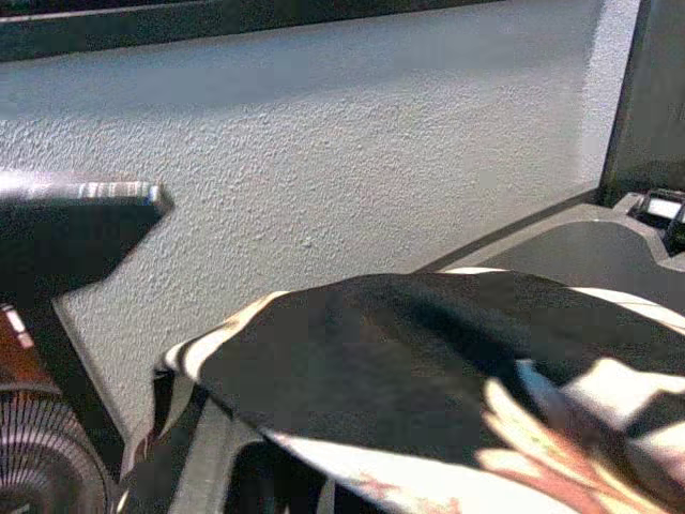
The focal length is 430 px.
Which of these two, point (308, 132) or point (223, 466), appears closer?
point (223, 466)

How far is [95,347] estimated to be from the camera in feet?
1.216

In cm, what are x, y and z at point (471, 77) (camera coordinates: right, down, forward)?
(13.3, -18.1, 44.7)

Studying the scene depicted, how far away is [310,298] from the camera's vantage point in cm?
10.5

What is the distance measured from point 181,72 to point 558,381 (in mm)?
327

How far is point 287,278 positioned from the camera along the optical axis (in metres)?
0.419

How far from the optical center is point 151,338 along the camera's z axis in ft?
1.260

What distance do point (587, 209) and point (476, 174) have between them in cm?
16.8

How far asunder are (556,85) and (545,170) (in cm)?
9.8

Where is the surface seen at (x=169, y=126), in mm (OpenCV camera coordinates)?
(-132, -96, 329)

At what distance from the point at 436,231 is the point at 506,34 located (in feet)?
0.705

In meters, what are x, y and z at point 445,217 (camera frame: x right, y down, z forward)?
(0.115, -0.038, 0.483)

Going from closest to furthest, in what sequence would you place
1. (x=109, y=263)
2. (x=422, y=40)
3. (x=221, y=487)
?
(x=221, y=487) < (x=109, y=263) < (x=422, y=40)

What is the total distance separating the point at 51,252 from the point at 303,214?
1.066ft

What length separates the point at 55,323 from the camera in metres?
0.352

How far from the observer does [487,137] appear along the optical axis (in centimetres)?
47.7

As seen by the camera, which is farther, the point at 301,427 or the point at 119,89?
the point at 119,89

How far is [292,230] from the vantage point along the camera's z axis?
41.0cm

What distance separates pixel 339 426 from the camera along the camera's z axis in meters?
0.067

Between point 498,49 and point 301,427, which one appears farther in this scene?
point 498,49

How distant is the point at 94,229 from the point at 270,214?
310 mm

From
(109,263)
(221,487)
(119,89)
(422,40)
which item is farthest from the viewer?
(422,40)

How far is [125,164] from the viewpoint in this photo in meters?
0.323
